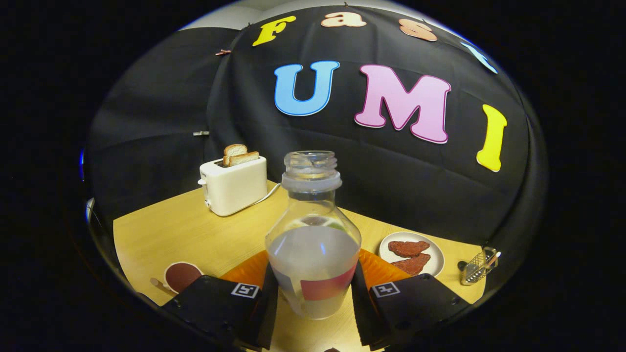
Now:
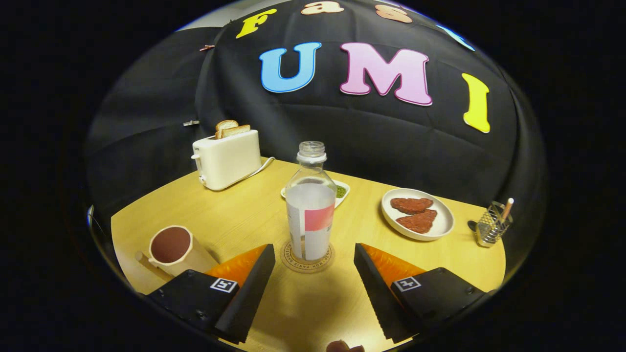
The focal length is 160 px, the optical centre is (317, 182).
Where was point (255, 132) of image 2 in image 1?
[263, 160]
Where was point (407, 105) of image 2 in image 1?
[421, 142]
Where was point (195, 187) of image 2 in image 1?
[201, 207]
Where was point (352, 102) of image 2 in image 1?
[365, 134]
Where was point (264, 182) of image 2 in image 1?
[270, 211]
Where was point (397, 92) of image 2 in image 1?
[413, 127]
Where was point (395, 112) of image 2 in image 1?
[408, 149]
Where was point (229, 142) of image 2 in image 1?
[236, 171]
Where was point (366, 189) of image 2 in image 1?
[367, 229]
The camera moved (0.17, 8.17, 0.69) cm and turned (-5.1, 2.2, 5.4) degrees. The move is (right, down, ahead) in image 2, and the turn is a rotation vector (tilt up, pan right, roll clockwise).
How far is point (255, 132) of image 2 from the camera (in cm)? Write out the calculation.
Same point in image 1: (263, 160)
Lens distortion: too large to triangulate
Estimated depth ~ 48.0 cm
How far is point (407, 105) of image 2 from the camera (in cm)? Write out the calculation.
Same point in image 1: (421, 142)
Lens distortion: too large to triangulate
Estimated depth ~ 43.3 cm
